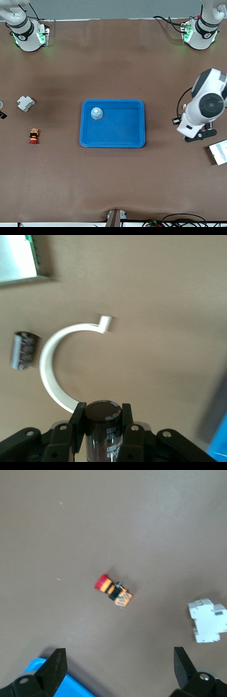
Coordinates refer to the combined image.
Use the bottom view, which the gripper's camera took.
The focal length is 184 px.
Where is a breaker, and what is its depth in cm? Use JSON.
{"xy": [210, 621], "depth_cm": 34.8}
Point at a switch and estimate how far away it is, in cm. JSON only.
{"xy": [114, 591], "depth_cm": 37.9}
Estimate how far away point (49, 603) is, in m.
0.445
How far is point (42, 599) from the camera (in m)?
0.445
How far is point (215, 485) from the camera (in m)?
0.332
